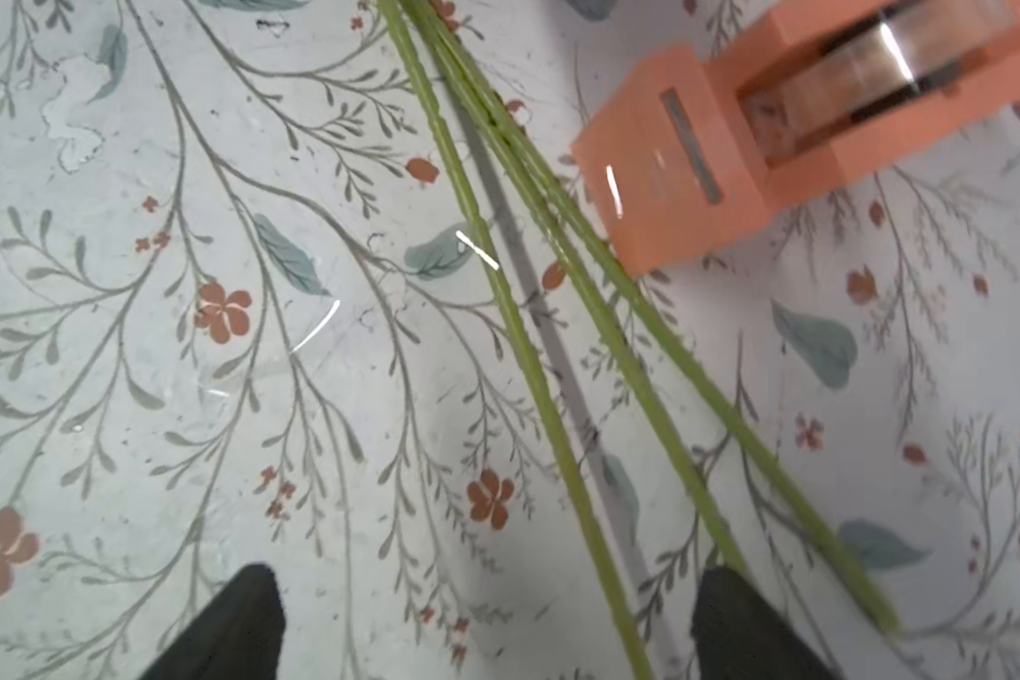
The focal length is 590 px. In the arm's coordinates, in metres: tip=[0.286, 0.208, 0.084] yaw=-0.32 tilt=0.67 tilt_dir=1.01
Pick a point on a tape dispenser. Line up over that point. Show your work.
Tape dispenser: at (823, 86)
Going straight down, the gripper lands at: (443, 509)
Offset right in the picture ≈ 0.083 m
Offset up in the picture ≈ 0.099 m
Picture right, in the arm's axes = (cos(yaw), sin(yaw)) = (cos(-0.32), sin(-0.32)) = (0.949, -0.315)
Picture up, in the arm's axes = (-sin(yaw), cos(yaw)) = (0.315, 0.949)
Move = offset right × picture right + offset up × picture up = 0.083 × (0.949, -0.315) + 0.099 × (0.315, 0.949) = (0.110, 0.068) m
Goal = tip + move = (0.286, 0.208) + (0.110, 0.068) = (0.396, 0.276) m
Length of the move = √(0.110² + 0.068²) = 0.129 m
Lined up before moving (within 0.02 m)? 0.129 ≥ 0.02, so no
